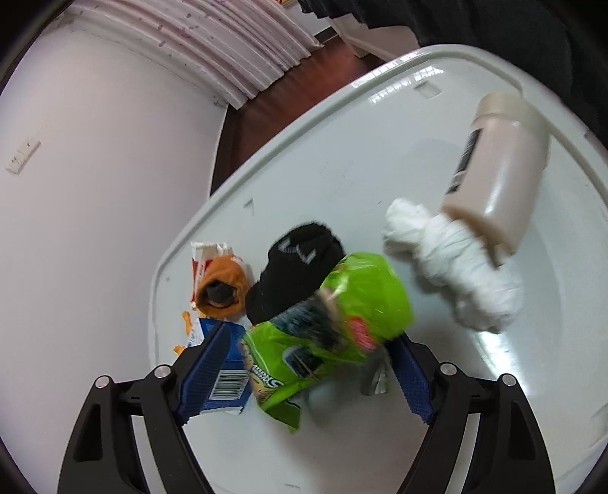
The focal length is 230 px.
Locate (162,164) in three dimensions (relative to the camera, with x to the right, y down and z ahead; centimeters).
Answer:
(-64.8, -44.2, 83.3)

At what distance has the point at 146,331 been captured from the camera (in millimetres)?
573

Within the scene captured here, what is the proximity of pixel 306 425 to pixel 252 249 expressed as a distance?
0.167 metres

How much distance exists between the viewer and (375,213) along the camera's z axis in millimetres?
156

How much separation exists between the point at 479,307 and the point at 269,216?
195 millimetres

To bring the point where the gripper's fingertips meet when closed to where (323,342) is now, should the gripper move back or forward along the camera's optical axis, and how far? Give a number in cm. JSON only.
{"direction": "back", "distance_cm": 4.1}

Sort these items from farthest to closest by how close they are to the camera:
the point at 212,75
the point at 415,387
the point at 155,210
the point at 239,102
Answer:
1. the point at 239,102
2. the point at 212,75
3. the point at 155,210
4. the point at 415,387

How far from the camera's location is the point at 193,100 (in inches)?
45.72

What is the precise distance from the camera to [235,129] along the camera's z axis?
1.411 metres

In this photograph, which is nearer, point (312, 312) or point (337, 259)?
point (312, 312)

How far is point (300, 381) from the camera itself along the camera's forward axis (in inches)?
4.11

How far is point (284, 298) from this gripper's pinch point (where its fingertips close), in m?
0.022

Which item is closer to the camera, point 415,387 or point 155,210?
point 415,387

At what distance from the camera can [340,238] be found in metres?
0.169

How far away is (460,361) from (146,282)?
0.811 meters

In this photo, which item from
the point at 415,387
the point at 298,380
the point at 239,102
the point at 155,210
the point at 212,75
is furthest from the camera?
the point at 239,102

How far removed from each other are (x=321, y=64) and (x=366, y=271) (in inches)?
60.97

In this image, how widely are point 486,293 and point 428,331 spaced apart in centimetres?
4.5

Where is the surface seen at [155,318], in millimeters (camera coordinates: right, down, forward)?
(-289, 106, 371)

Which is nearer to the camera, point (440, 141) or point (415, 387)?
point (415, 387)

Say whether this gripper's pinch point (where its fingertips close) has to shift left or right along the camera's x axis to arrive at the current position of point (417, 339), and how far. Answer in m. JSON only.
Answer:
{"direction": "right", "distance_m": 0.062}

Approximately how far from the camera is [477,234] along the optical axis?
0.085 metres

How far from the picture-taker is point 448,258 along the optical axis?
91 millimetres

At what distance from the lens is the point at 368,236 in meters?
0.155

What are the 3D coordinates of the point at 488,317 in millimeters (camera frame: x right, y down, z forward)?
(85, 25, 82)

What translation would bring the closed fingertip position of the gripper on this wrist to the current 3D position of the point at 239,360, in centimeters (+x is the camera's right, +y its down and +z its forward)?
(-5.0, 3.5, 2.7)
